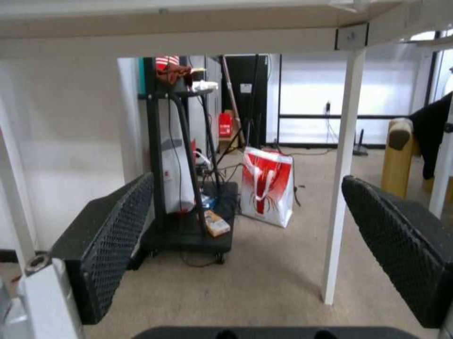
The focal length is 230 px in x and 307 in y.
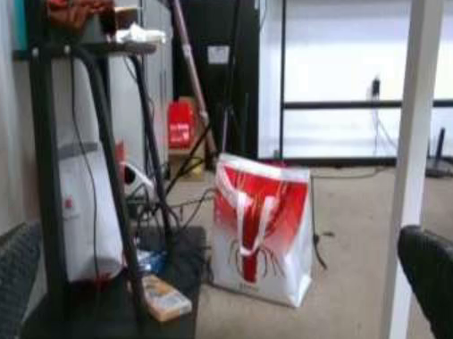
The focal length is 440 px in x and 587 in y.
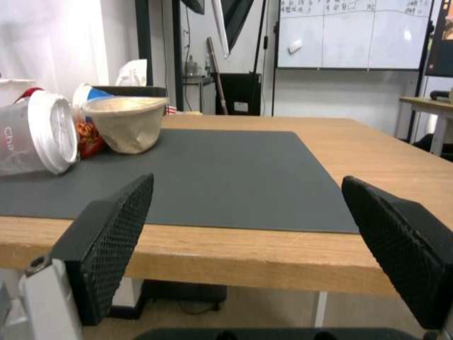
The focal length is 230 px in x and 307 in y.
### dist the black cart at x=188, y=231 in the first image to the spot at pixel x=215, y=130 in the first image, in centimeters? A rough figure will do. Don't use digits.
One hundred thirty-four centimetres.

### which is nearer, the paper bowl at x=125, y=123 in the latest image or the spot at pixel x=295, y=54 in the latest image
The paper bowl at x=125, y=123 in the latest image.

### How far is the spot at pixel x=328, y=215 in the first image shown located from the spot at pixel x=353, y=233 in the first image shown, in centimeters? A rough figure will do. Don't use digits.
Nineteen centimetres.

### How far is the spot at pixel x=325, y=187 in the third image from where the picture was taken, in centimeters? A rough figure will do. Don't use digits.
Twenty-nine centimetres.

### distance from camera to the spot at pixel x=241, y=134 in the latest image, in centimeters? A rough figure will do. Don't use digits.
Fifty-six centimetres.

